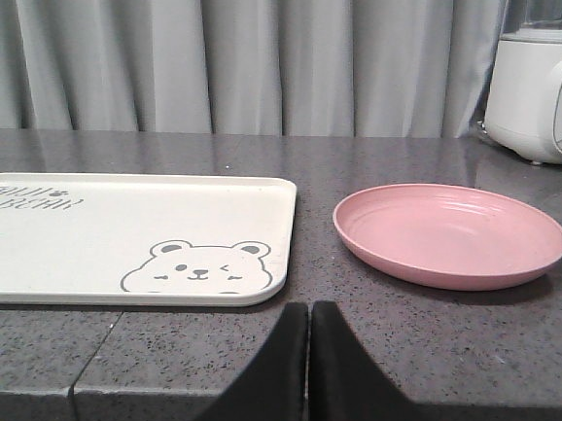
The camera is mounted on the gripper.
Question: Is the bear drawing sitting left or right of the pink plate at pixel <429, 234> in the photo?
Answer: left

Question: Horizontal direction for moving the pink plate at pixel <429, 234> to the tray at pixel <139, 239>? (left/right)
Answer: left

